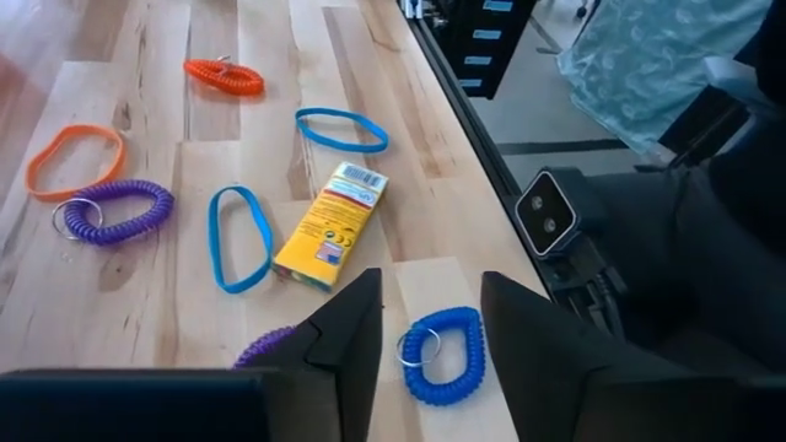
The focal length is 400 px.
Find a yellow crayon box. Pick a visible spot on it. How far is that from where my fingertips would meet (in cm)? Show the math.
Where the fingertips would meet: pixel (432, 293), depth ≈ 11.0 cm
Yellow crayon box: pixel (328, 226), depth ≈ 24.3 cm
Forward = object depth - fingertip depth = 24.3 - 11.0 = 13.3 cm
Right of the fingertips ≈ -5.1 cm
Down from the fingertips ≈ -1.7 cm
Distance = √(forward² + right² + down²) = √(13.3² + (-5.1)² + (-1.7)²) = 14.3 cm
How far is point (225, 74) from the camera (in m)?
0.324
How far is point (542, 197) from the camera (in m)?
0.254
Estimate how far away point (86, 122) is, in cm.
28.0
